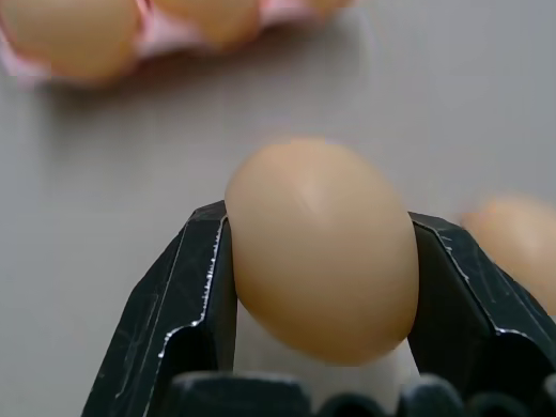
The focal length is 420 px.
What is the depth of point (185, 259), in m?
0.07
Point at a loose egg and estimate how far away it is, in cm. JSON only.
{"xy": [321, 248], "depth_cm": 7.2}
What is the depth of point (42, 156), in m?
0.14
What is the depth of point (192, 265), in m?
0.07
